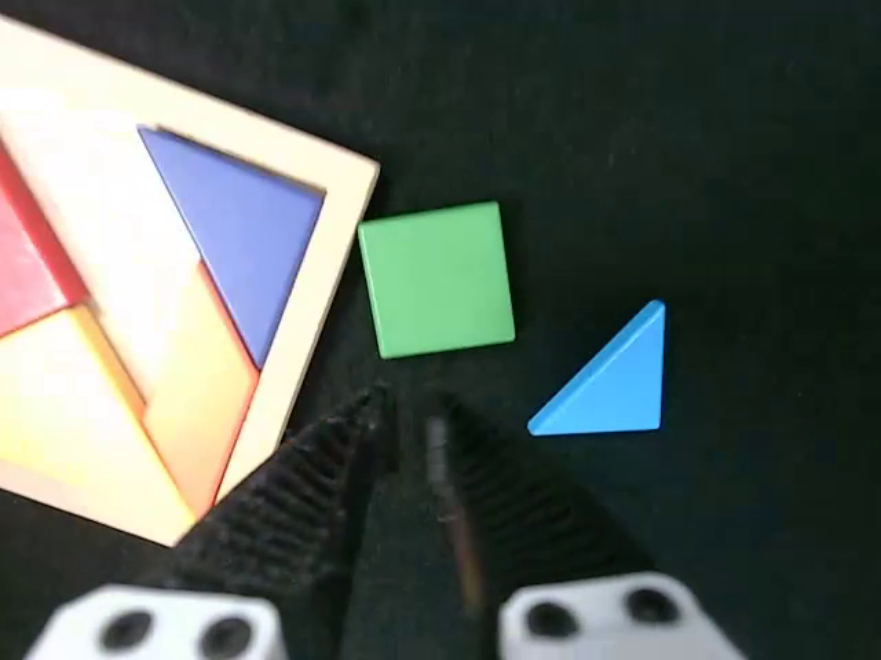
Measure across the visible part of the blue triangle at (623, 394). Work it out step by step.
True span ≈ 2.6 cm
Edges: (589, 360), (657, 428)
Apparent span = sqrt((657 - 589)^2 + (428 - 360)^2) = 96 px
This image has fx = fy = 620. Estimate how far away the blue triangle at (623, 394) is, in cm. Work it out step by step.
Depth = focal length * true span / apparent span = 620 * 2.6 / 96 = 16.8 cm
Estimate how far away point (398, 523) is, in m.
0.182
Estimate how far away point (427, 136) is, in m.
0.156
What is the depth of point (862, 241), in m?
0.163
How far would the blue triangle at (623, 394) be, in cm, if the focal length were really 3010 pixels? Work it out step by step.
Depth = focal length * true span / apparent span = 3010 * 2.6 / 96 = 81.5 cm
